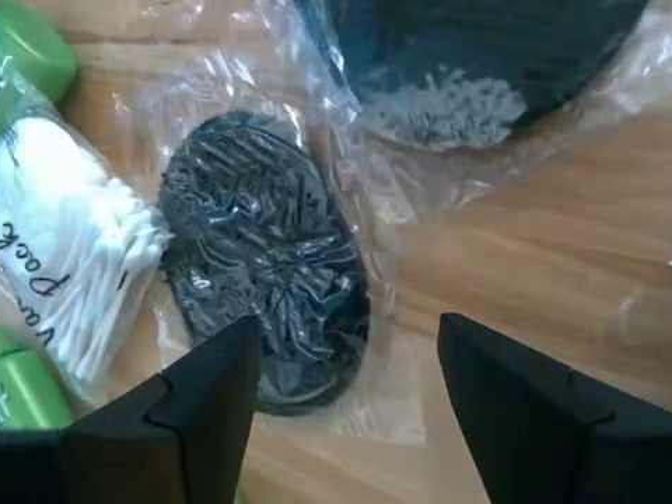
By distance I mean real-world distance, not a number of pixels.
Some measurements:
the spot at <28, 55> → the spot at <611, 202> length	188 millimetres.
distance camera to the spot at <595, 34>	94 millimetres.
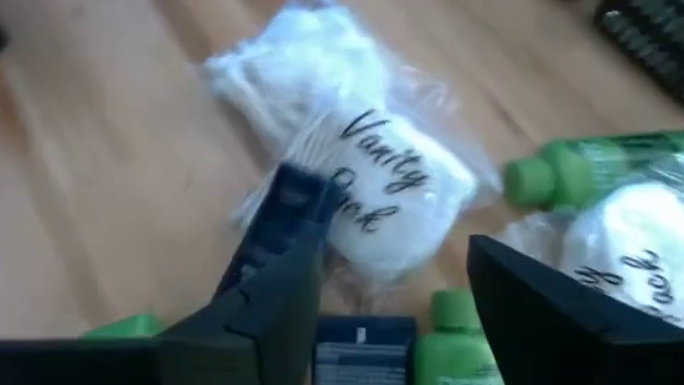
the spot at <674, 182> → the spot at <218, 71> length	222 millimetres.
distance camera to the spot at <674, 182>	173 millimetres.
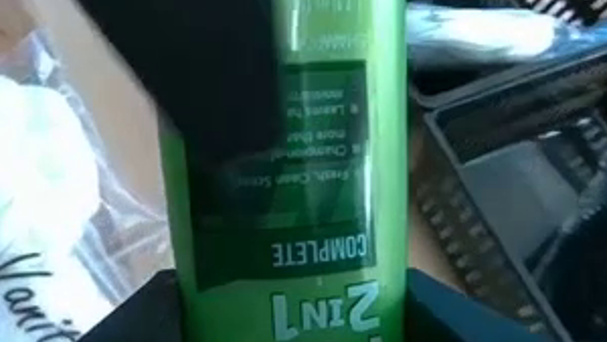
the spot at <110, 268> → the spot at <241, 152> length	182 millimetres.
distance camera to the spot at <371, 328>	88 millimetres.
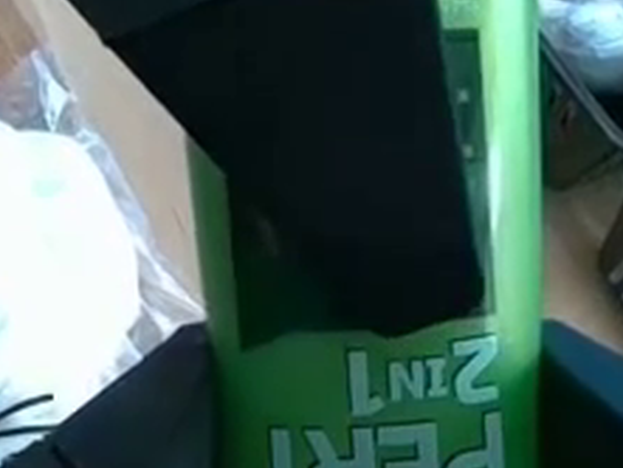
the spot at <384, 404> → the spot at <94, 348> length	140 millimetres.
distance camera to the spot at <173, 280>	249 millimetres.
